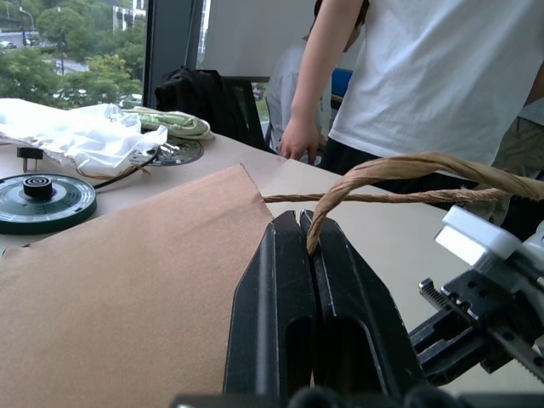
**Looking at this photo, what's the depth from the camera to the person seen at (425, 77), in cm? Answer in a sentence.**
In camera coordinates, the person seen at (425, 77) has a depth of 69.8 cm.

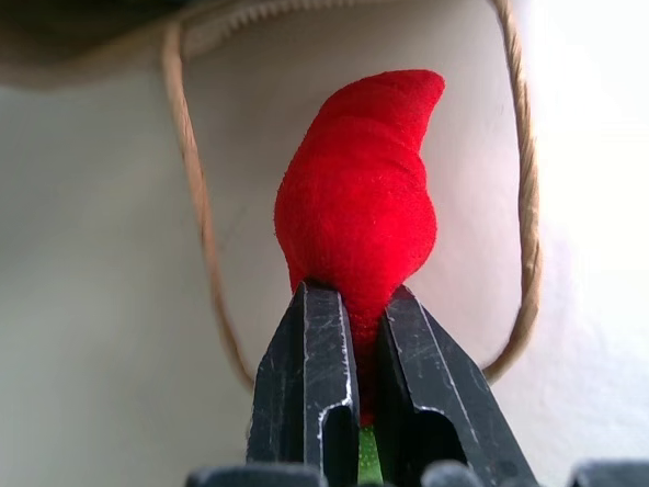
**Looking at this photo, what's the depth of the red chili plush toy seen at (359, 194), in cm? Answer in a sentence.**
In camera coordinates, the red chili plush toy seen at (359, 194) has a depth of 8.3 cm.

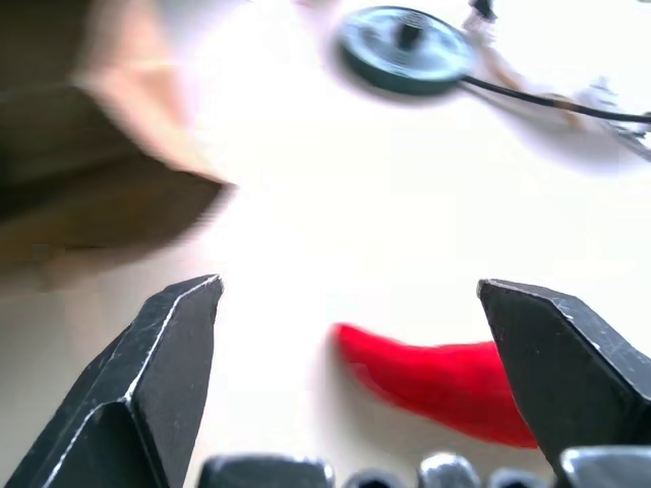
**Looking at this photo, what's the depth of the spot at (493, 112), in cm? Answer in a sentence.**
In camera coordinates, the spot at (493, 112) has a depth of 30.1 cm.

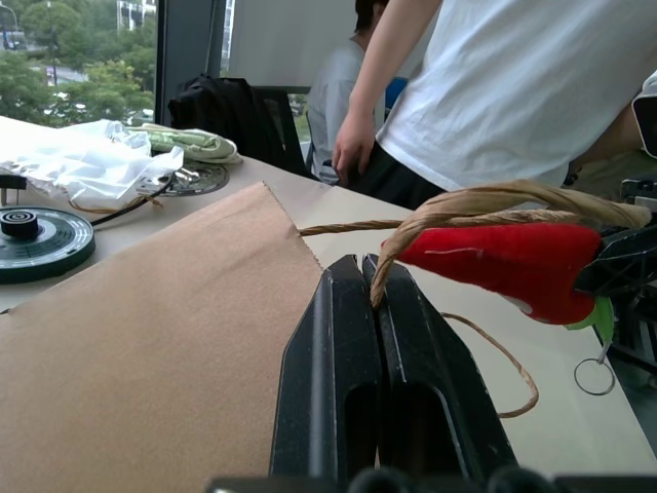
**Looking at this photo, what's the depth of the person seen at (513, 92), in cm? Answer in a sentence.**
In camera coordinates, the person seen at (513, 92) has a depth of 68.0 cm.

